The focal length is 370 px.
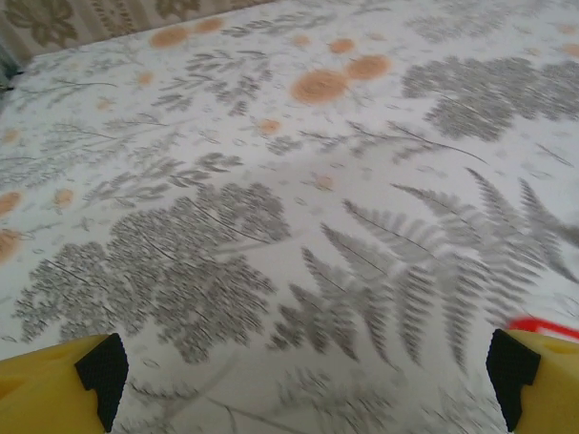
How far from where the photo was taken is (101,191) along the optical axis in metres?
0.25

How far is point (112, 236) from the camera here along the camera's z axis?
224mm

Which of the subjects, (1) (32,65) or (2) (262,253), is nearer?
(2) (262,253)

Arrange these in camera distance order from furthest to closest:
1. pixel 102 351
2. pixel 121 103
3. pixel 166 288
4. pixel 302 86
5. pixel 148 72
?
1. pixel 148 72
2. pixel 121 103
3. pixel 302 86
4. pixel 166 288
5. pixel 102 351

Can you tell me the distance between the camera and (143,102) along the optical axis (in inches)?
11.86

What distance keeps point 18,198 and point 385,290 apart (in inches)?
9.89

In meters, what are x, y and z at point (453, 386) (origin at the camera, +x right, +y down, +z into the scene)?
(0.066, 0.068, 0.146)

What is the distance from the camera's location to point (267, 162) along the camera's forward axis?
23.7cm

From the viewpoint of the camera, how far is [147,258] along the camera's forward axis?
21.0 cm

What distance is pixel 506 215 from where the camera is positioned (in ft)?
0.61

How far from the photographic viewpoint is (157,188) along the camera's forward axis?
0.24 metres

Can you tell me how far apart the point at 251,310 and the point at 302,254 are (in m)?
0.04

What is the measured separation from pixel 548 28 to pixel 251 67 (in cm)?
22.9

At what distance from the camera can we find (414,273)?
0.18 metres

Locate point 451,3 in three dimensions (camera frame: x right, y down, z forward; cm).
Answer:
(14.0, -18.4, 31.2)

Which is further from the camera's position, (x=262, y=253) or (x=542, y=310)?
(x=262, y=253)

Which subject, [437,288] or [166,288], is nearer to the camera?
[437,288]

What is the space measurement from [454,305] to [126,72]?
0.33m

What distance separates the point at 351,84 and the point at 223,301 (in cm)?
18.0

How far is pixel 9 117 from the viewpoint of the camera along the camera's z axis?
1.061 ft

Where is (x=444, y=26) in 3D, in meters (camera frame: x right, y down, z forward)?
(0.126, -0.154, 0.294)

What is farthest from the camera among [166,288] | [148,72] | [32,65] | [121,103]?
[32,65]

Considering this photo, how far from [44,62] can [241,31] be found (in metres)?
0.20
